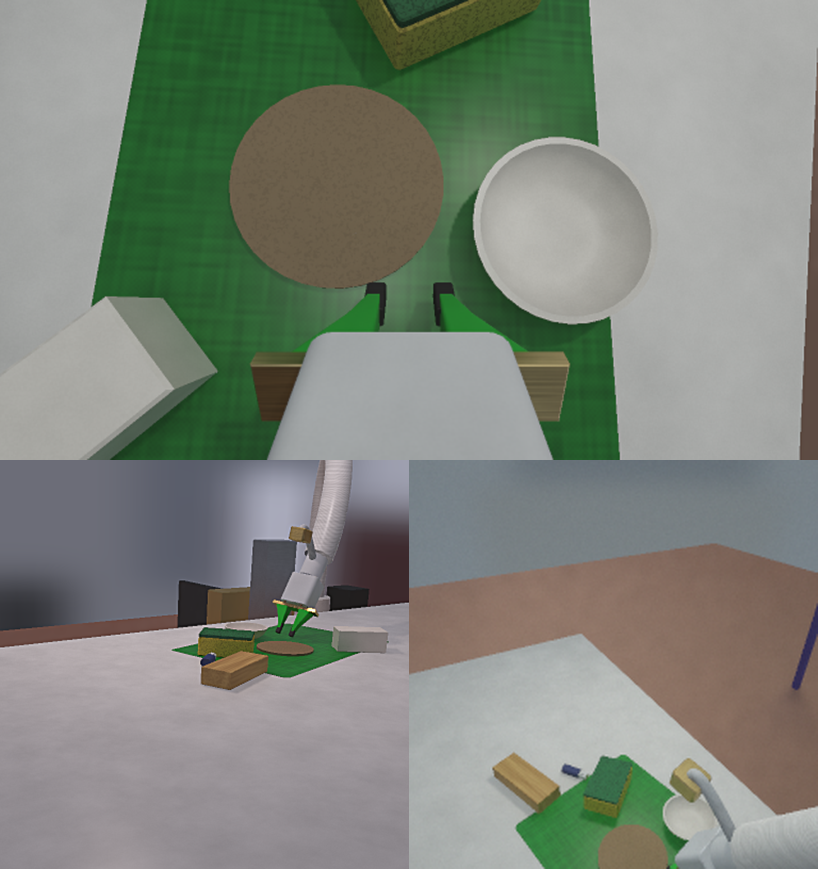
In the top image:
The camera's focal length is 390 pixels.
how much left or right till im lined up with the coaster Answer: left: 3.5 centimeters
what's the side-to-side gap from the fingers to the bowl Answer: right: 7.6 centimeters
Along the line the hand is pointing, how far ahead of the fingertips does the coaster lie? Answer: 3.3 centimeters
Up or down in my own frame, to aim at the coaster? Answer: up
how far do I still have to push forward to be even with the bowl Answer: 2.9 centimeters
